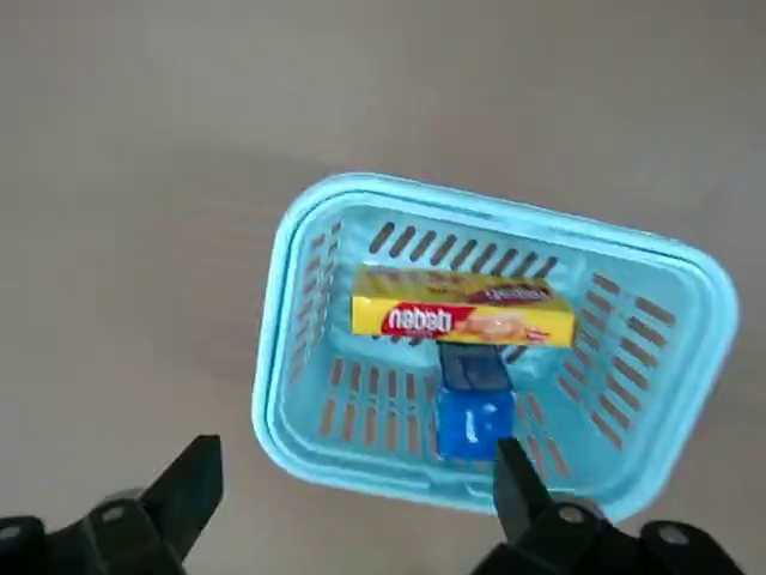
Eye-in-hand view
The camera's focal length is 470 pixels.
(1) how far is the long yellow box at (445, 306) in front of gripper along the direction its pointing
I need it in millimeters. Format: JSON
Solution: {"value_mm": 255}
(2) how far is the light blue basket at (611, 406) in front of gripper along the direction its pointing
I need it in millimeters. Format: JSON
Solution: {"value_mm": 250}
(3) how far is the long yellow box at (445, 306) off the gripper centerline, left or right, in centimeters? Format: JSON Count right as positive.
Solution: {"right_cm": 5.7}
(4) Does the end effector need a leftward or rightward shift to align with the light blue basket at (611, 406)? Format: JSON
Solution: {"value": "right"}
